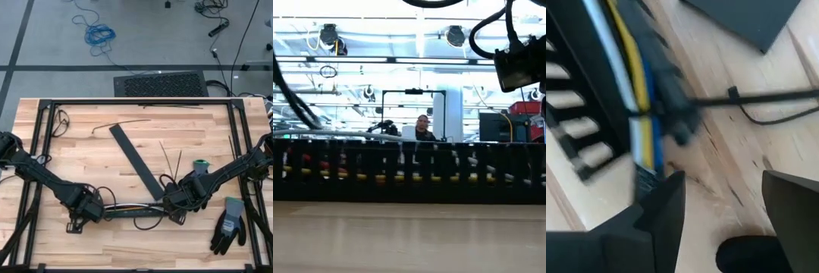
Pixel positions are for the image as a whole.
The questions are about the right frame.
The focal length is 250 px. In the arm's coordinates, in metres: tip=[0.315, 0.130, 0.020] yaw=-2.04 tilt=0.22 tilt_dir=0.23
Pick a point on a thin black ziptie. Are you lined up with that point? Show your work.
Thin black ziptie: pixel (799, 92)
Where the gripper would land: (725, 164)
Offset right in the image ≈ 0.035 m
Offset up in the image ≈ 0.038 m
Image right, in the arm's axes = (cos(yaw), sin(yaw)) = (cos(-2.04), sin(-2.04)) = (-0.452, -0.892)
Image up, in the arm's axes = (-sin(yaw), cos(yaw)) = (0.892, -0.452)
Move = offset right · image right + offset up · image up = 0.035 · (-0.452, -0.892) + 0.038 · (0.892, -0.452) = (0.018, -0.048) m
Target = tip + move = (0.315, 0.130) + (0.018, -0.048) = (0.333, 0.082) m
Length of the move = √(0.018² + (-0.048)²) = 0.051 m
Lined up (within 0.02 m)? 0.051 ≥ 0.02, so no
